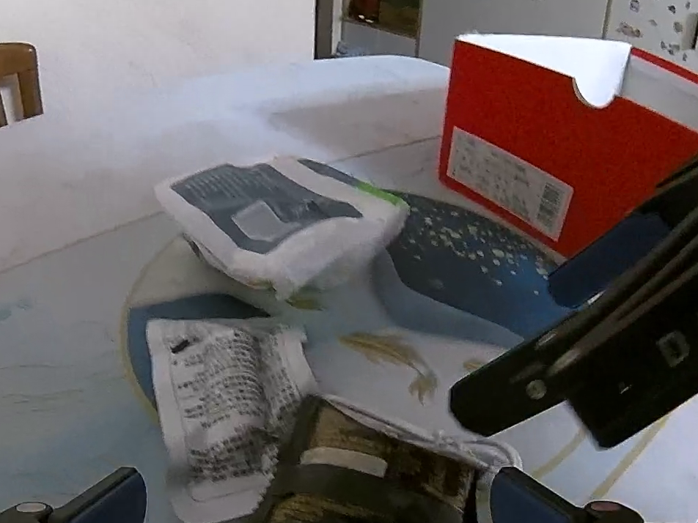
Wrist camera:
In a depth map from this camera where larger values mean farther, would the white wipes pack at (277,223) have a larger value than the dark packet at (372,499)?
yes

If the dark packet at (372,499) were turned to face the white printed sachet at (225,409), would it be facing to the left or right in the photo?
left

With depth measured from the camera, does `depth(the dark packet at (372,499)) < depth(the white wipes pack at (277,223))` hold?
yes

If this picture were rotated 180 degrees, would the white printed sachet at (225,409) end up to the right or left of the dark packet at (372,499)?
right

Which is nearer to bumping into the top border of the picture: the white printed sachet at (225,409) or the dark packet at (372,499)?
the white printed sachet

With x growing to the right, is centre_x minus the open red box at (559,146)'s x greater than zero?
no

